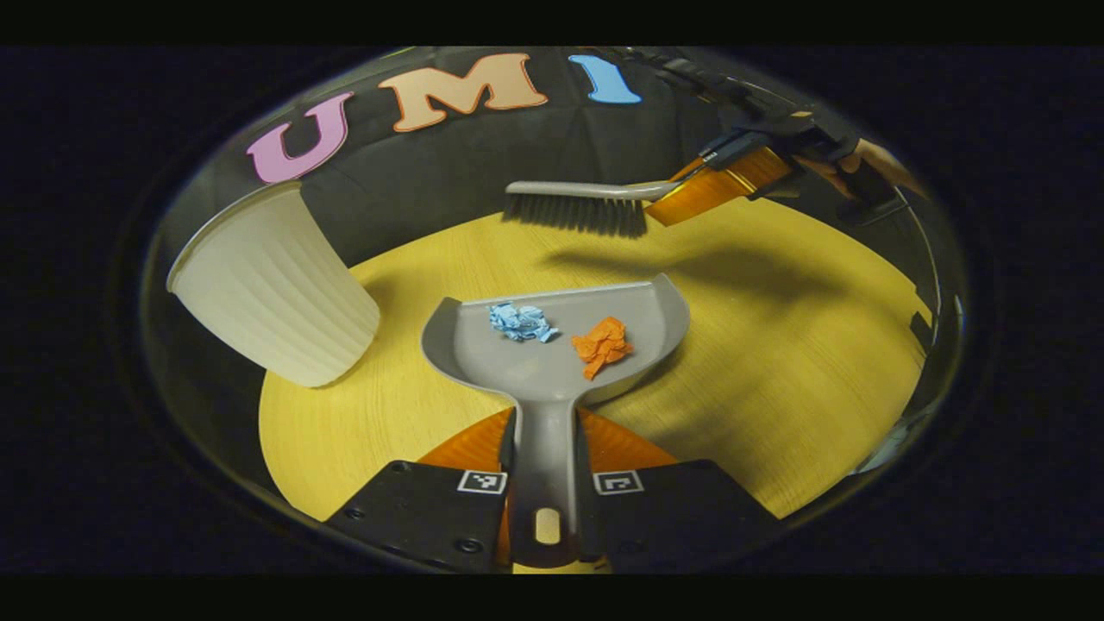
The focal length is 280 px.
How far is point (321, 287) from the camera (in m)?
0.174
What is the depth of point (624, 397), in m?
0.164
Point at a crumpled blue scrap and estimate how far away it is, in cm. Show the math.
Location: (520, 321)
Opposite edges: (489, 318), (555, 328)
Apparent size = sqrt((555 - 489)^2 + (328 - 318)^2) = 67 px
True size: about 5.1 cm
Depth = focal length * true size / apparent size = 280 * 5.1 / 67 = 21.3 cm
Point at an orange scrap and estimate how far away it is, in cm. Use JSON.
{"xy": [602, 342], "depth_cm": 17.8}
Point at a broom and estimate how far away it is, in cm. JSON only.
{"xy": [578, 202], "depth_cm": 20.6}
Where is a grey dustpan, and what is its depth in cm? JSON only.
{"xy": [552, 354], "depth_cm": 19.0}
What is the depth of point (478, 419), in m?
0.168
